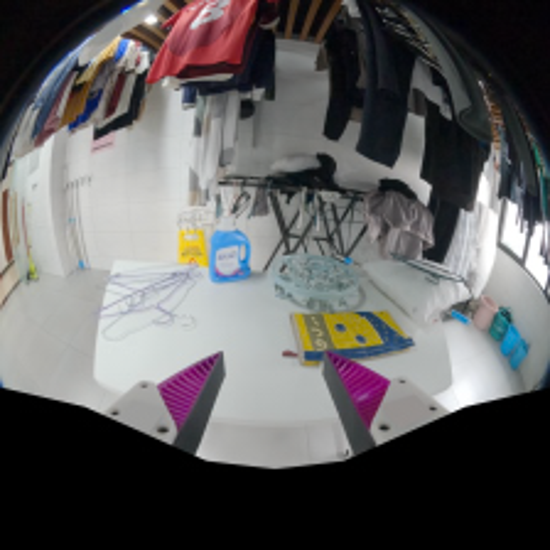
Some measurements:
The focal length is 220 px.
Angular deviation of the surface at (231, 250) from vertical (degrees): 3
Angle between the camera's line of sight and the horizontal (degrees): 27
